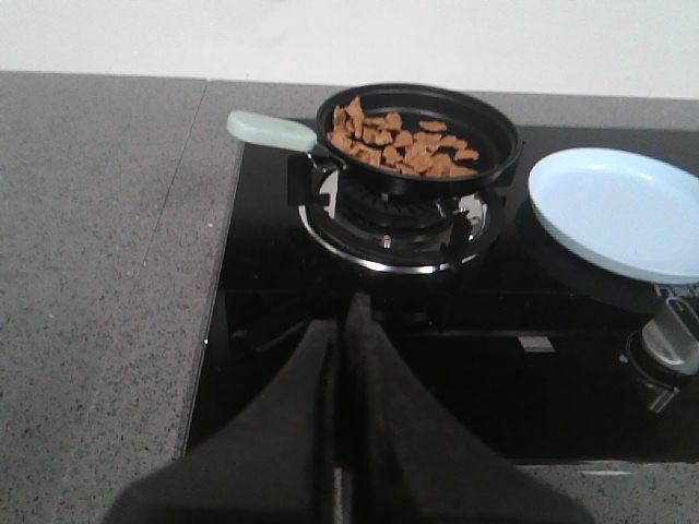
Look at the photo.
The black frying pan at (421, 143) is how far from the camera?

43.5 cm.

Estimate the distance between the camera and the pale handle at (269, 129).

35.6 cm.

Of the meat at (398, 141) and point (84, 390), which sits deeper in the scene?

The meat at (398, 141).

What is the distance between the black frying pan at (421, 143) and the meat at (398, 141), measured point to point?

2.1 cm.

